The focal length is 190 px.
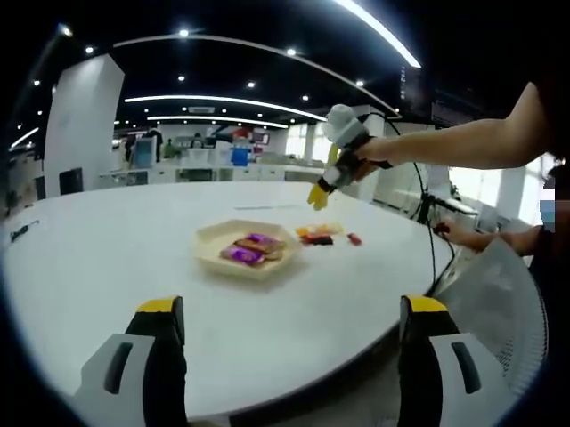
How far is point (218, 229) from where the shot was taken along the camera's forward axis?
0.40m

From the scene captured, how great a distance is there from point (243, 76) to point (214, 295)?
14.394 ft

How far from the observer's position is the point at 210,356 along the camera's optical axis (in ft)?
0.47

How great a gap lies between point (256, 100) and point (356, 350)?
5.40 meters

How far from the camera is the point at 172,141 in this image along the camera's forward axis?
16.011ft

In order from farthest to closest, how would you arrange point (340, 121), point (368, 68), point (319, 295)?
point (368, 68) > point (340, 121) > point (319, 295)

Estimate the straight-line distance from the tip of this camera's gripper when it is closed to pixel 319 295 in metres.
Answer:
0.17

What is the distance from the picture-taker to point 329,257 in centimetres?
39.0

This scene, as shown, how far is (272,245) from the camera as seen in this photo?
0.38 metres

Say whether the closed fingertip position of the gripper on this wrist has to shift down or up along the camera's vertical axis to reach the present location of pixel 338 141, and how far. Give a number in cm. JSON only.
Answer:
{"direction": "up", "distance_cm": 18.6}

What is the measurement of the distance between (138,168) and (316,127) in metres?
4.82

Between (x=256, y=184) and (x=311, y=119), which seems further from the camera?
(x=311, y=119)

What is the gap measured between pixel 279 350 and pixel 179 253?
0.875ft

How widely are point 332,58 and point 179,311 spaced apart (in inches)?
138.00

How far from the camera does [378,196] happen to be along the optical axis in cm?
469.5

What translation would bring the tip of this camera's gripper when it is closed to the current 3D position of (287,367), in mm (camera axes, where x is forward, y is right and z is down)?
(23, -2, 105)

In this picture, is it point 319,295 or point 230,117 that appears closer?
point 319,295

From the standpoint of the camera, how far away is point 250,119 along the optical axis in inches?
209.51

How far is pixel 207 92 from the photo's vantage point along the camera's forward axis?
12.431 ft

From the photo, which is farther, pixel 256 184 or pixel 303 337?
pixel 256 184

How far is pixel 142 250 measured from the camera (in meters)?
0.30

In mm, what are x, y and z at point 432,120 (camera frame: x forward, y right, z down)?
(662, 720, -493)

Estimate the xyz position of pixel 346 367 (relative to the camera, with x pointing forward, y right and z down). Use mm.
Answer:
(156, 63, 172)

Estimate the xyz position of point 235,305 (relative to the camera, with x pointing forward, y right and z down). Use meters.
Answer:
(0.228, -0.076, 0.120)

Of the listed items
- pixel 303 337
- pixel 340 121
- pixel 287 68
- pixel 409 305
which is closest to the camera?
pixel 409 305

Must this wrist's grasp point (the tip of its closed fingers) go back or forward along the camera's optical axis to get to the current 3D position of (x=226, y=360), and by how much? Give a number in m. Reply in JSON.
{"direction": "forward", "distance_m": 0.020}

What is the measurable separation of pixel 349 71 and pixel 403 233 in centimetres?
339.5
